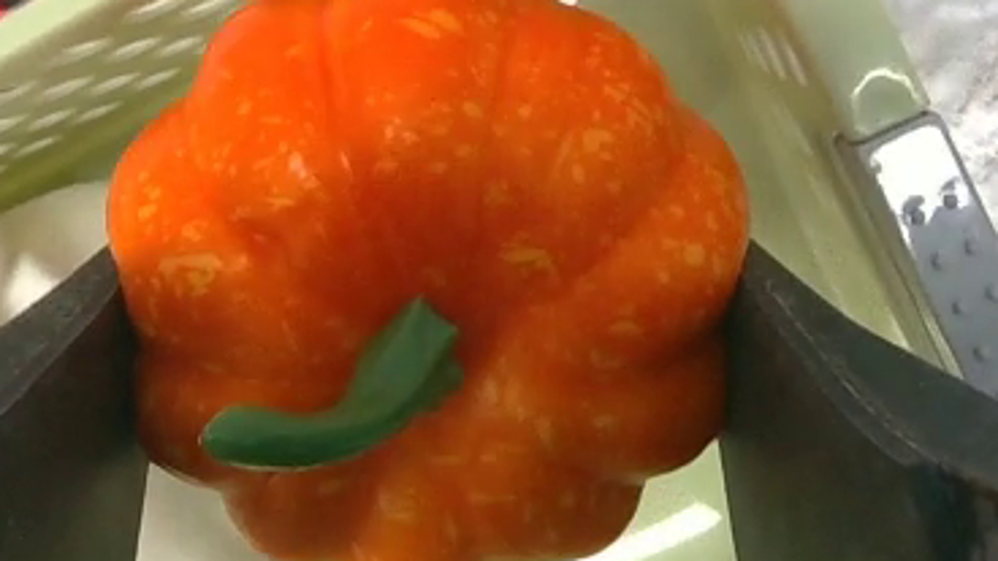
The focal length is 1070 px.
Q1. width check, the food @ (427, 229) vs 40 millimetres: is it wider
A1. yep

